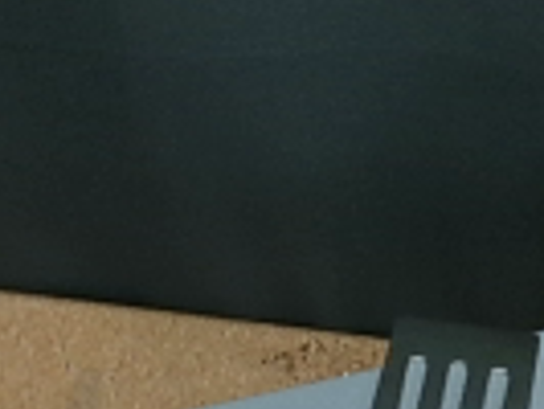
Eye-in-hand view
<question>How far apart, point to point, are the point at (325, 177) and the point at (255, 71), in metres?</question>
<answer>0.068 meters</answer>
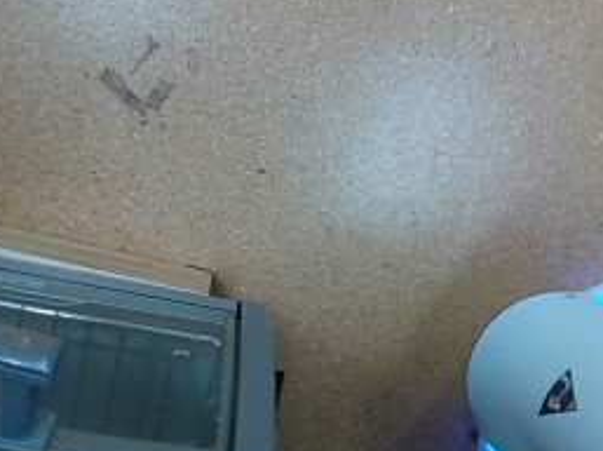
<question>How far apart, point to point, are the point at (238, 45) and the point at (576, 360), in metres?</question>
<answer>0.321 meters</answer>
